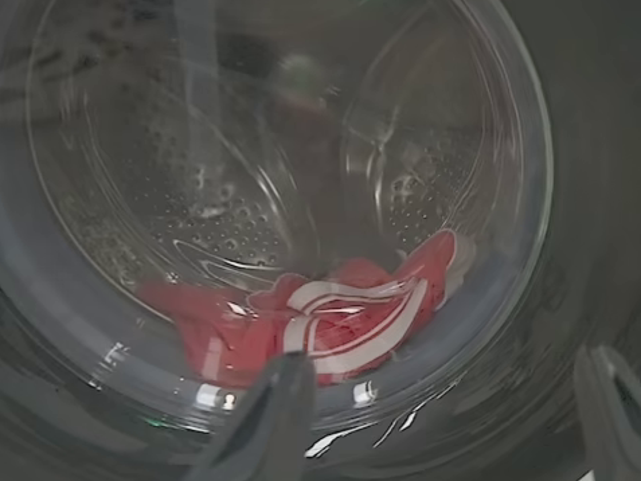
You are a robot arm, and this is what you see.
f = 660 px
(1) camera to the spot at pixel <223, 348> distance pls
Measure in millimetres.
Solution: It's about 457 millimetres away.
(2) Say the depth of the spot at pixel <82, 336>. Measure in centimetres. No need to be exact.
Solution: Looks like 41 centimetres.
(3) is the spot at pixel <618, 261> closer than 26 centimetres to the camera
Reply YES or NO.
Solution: NO
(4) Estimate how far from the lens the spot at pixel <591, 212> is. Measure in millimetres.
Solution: I'd estimate 325 millimetres.
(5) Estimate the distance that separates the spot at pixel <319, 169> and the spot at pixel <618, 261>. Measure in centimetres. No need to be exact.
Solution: ~20 centimetres
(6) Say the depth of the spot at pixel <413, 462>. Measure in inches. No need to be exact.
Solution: Approximately 15 inches.
